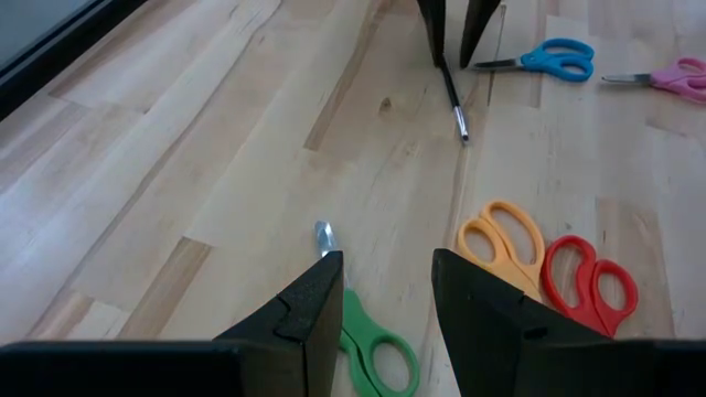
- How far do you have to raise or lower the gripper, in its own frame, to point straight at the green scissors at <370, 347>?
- down 8.8 centimetres
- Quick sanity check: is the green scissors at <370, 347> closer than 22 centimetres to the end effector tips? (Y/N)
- Y
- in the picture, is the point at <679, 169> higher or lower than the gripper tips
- higher
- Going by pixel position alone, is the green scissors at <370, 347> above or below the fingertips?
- below
